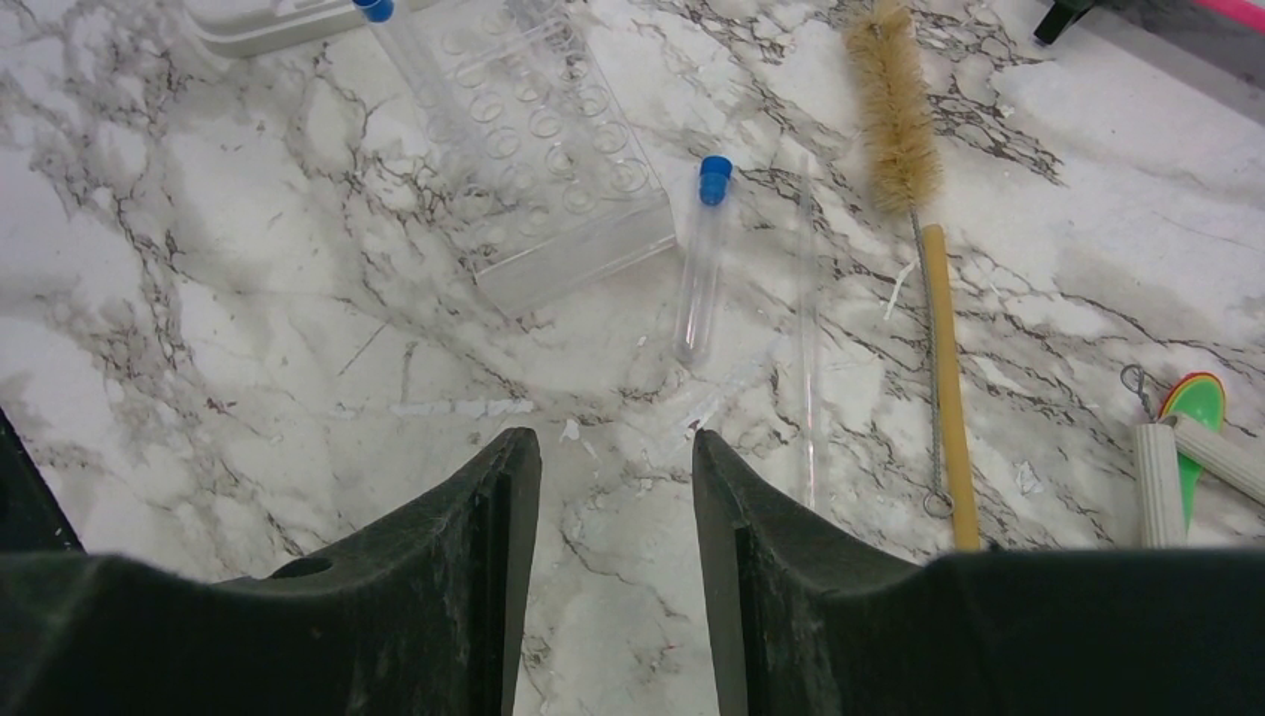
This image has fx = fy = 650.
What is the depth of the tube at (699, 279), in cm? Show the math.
Actual span ≈ 8.4 cm
Edges: (688, 367), (716, 157)
Span in pixels = sqrt((716 - 688)^2 + (367 - 157)^2) = 212 px
Distance from the camera = focal length * actual span / span in pixels = 650 * 8.4 / 212 = 25.8 cm
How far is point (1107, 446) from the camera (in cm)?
21.7
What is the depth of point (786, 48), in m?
0.28
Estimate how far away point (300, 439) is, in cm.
26.1
